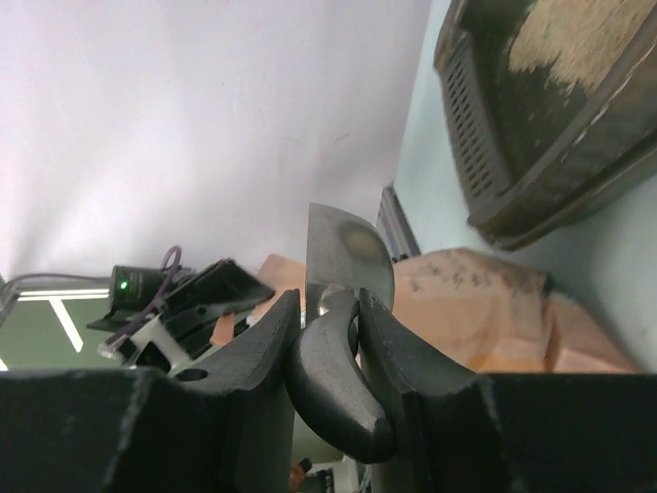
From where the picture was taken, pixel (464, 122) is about 39.0 centimetres away.
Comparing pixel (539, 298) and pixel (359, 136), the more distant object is pixel (359, 136).
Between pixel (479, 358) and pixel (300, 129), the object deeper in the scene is pixel (300, 129).
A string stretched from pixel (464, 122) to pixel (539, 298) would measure 18.0 centimetres.
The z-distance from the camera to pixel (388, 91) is 78.8 centimetres.
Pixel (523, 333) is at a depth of 31.0 centimetres.
